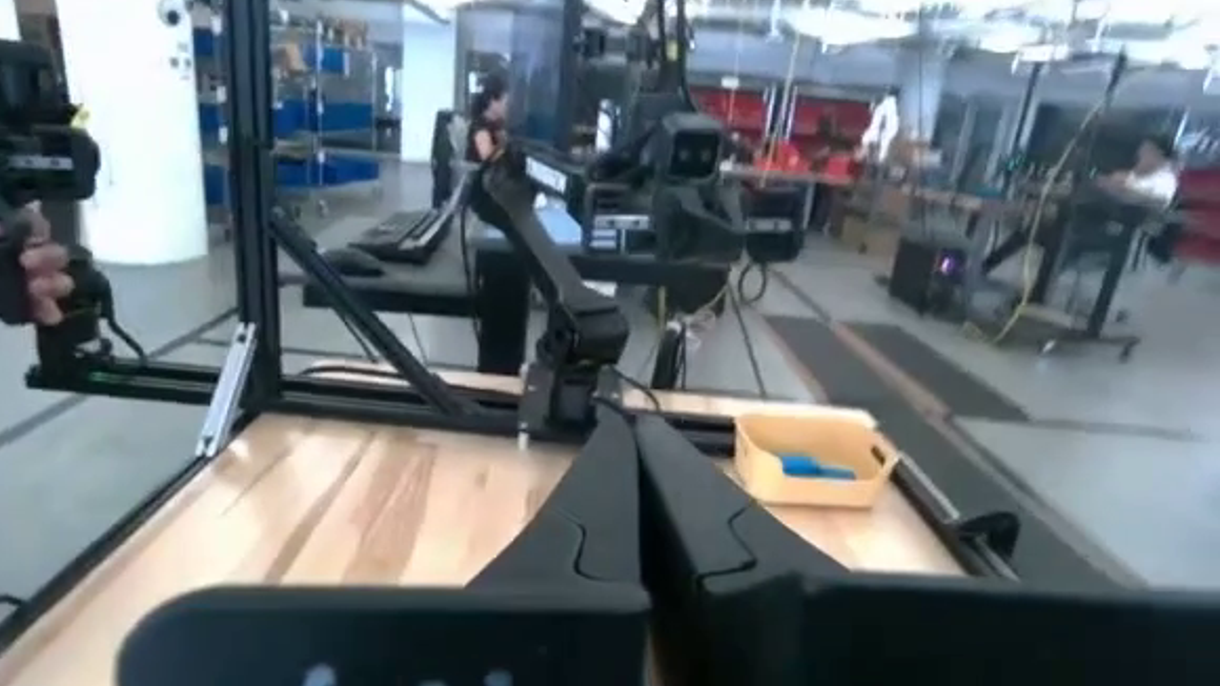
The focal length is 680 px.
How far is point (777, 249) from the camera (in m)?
0.582
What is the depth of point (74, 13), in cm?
352.5
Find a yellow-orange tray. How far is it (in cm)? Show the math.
Position in the image: (779, 485)
Endpoints: (734, 451), (896, 461)
Size in the image = √((896 - 734)² + (461 - 451)²) = 162 px
Real size ≈ 16.4 cm
Distance = focal length · real size / size in the image = 680 · 16.4 / 162 = 68.8 cm
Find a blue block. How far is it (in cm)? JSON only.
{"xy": [815, 463], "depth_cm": 74.8}
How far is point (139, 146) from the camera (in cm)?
382.3
